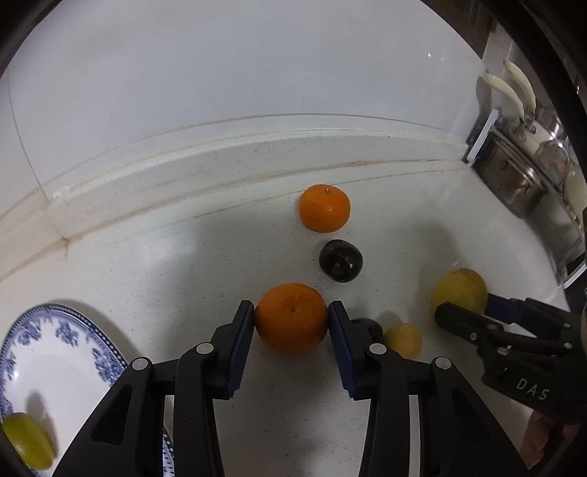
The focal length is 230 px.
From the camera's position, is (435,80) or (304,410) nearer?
(304,410)

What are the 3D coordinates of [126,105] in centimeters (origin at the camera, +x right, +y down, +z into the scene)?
(-12.3, -10.7, 10.9)

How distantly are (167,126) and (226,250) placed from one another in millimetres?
114

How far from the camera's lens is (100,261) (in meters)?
0.138

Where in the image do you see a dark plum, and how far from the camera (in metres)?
[340, 261], 0.144 metres

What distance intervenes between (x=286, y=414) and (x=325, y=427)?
0.025m

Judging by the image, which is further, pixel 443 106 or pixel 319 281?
pixel 443 106

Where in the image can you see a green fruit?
(27, 444)

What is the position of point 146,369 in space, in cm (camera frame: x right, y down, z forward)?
(-5.3, 4.4, 6.1)

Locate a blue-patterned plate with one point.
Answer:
(54,351)

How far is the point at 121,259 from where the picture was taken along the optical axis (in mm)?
143

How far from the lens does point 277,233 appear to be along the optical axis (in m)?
0.180

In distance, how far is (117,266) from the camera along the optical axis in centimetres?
13.9

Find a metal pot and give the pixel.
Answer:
(510, 183)

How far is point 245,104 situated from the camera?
161 mm

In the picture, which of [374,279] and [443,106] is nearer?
[374,279]

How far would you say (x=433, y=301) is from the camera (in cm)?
14.4

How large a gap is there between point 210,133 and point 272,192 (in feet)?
0.263

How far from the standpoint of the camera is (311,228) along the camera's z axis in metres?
0.181

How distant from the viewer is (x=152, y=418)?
47mm

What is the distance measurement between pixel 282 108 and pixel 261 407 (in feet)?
0.760
